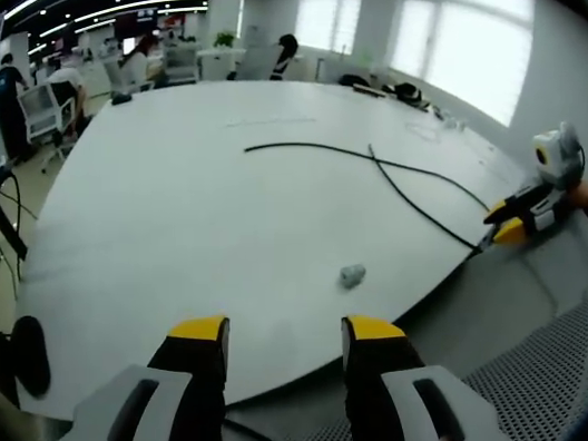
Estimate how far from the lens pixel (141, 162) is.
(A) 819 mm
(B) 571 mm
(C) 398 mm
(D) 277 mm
C
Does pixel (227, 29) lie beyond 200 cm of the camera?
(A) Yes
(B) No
A
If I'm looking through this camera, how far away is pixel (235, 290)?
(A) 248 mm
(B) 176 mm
A
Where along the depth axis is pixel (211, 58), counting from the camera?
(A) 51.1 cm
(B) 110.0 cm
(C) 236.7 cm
C
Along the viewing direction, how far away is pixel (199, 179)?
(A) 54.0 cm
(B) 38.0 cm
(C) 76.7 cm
B
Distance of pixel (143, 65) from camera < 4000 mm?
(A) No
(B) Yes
B
